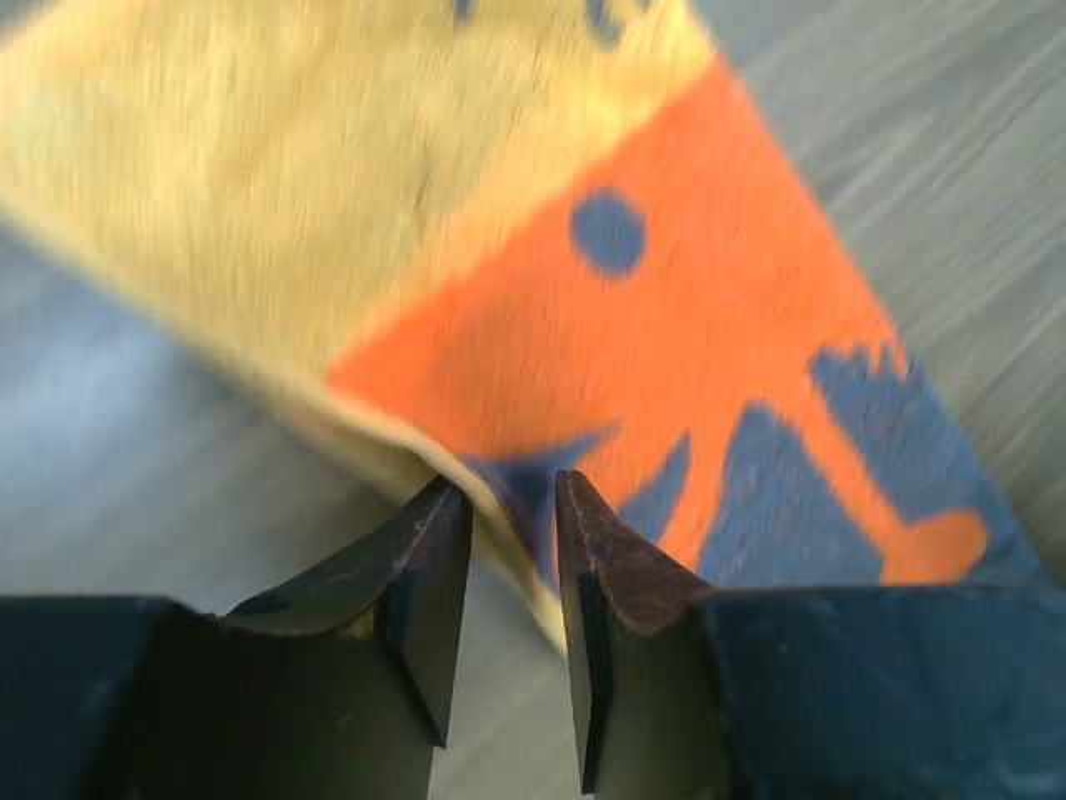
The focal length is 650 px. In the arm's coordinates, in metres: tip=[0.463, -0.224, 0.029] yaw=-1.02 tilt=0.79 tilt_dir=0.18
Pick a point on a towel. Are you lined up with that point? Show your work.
Towel: pixel (505, 242)
Spot straight below the gripper: (507, 476)
Offset right in the image ≈ 0.000 m
Offset up in the image ≈ 0.053 m
Image right, in the arm's axes = (cos(yaw), sin(yaw)) = (cos(-1.02), sin(-1.02)) = (0.523, -0.852)
Image up, in the arm's axes = (-sin(yaw), cos(yaw)) = (0.852, 0.523)
Move = offset right · image right + offset up · image up = 0.000 · (0.523, -0.852) + 0.053 · (0.852, 0.523) = (0.045, 0.028) m
Target = tip + move = (0.463, -0.224) + (0.045, 0.028) = (0.508, -0.196) m
Distance to move = √(0.045² + 0.028²) = 0.053 m
Lined up (within 0.02 m)? 0.053 ≥ 0.02, so no
